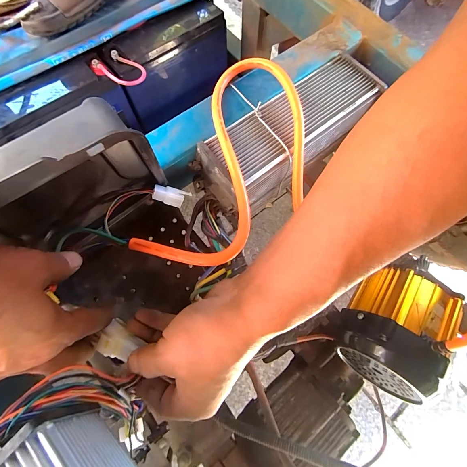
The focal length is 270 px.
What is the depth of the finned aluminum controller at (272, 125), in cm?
32.1
